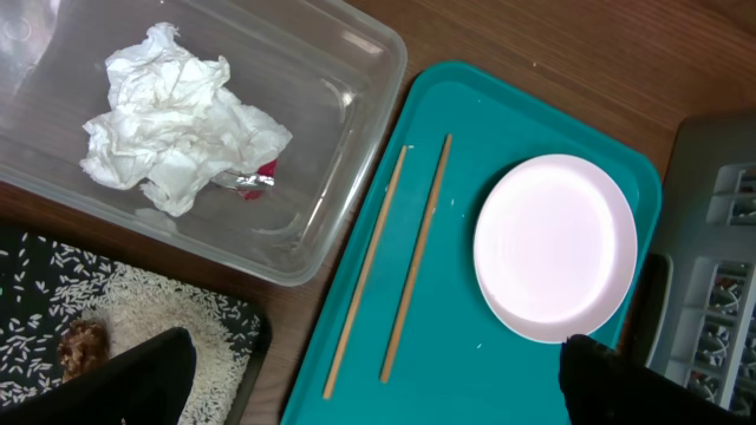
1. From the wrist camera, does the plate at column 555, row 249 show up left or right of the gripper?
right
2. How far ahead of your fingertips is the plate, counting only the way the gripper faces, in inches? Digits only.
10.7
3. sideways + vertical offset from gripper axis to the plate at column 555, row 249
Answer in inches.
7.3 right, 5.4 down
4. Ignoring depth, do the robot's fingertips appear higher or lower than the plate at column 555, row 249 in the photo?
lower
